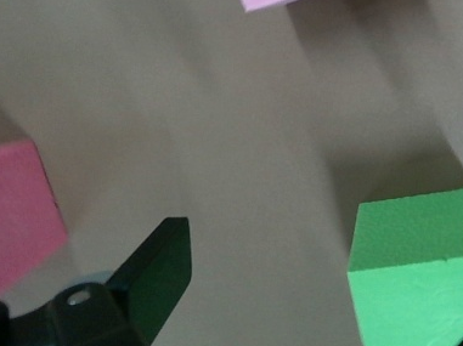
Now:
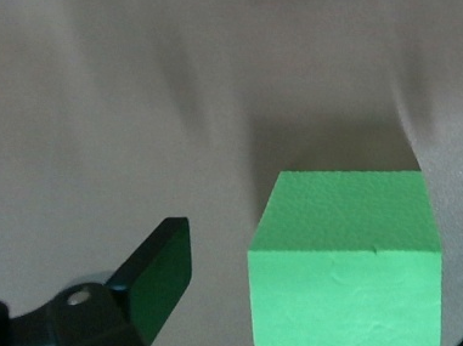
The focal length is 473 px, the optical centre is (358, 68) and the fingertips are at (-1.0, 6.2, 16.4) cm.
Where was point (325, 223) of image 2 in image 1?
[403, 242]
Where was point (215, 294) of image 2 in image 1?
[323, 310]
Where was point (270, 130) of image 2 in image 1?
[345, 170]
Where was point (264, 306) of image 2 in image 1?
[367, 314]
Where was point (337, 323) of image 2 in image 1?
[425, 320]
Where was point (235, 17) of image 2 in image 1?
[304, 86]
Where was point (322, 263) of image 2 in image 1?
[406, 274]
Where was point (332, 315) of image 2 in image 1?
[421, 314]
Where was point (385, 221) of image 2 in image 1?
[451, 234]
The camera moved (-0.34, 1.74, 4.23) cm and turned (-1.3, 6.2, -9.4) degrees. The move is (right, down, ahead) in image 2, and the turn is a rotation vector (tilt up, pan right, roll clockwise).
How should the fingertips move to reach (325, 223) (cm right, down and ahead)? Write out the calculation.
In image 1: (403, 242)
Lens distortion: small
Corrected for the turn = (403, 242) rotated by (1.3, -6.2, 9.4) degrees = (324, 231)
Disparity in y = 231 − 223 = 8 px, too small to triangulate
Depth ≈ 15.9 cm
Right of the camera = (x − centre x) × depth ÷ focal length = (325 − 358) × 15.9 ÷ 473 = -1.1 cm
Down from the camera = (y − centre y) × depth ÷ focal length = (223 − 68) × 15.9 ÷ 473 = 5.2 cm
Offset = (right, down, depth) − fingertips = (-1.1, 5.2, 15.9) − (-1.0, 6.2, 16.4) = (-0.1, -1.0, -0.5) cm
Between the fingers? maybe
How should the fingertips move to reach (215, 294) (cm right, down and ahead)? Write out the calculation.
In image 1: (323, 310)
Lens distortion: small
Corrected for the turn = (323, 310) rotated by (1.3, -6.2, 9.4) degrees = (233, 288)
Disparity in x = 233 − 215 = 18 px
Pixels from centre = 233 − 358 = -125 px
Depth = (focal length × move right − pixels from centre × move ahead) ÷ disparity = (473 × (-0.34) − (-125) × 4.23) ÷ 18 = (-160.82 − (-528.75)) ÷ 18 = 367.93 ÷ 18 = 20.4 cm
Right of the camera ≈ -6.2 cm
Down from the camera ≈ 9.9 cm
Offset = (right, down, depth) − fingertips = (-6.2, 9.9, 20.4) − (-1.0, 6.2, 16.4) = (-5.2, 3.7, 4.0) cm
Between the fingers? no
